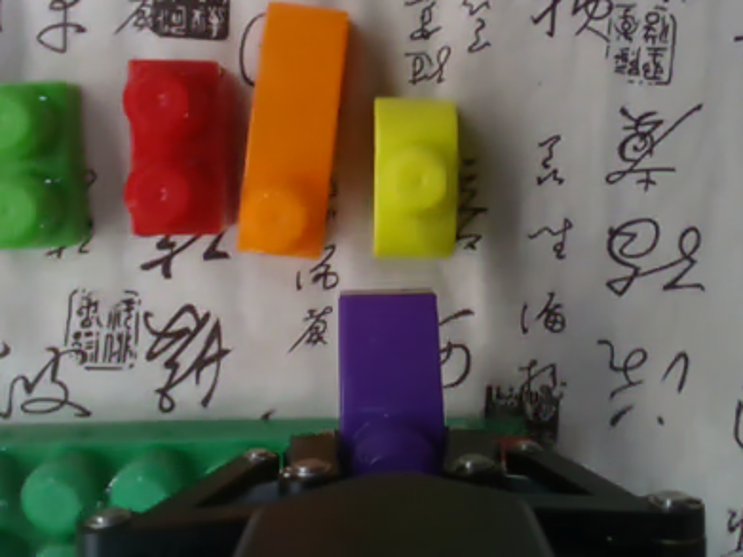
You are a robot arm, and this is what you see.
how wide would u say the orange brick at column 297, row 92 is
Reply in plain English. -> Approximately 3 cm.
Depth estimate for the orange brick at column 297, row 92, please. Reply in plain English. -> Its depth is about 31 cm.
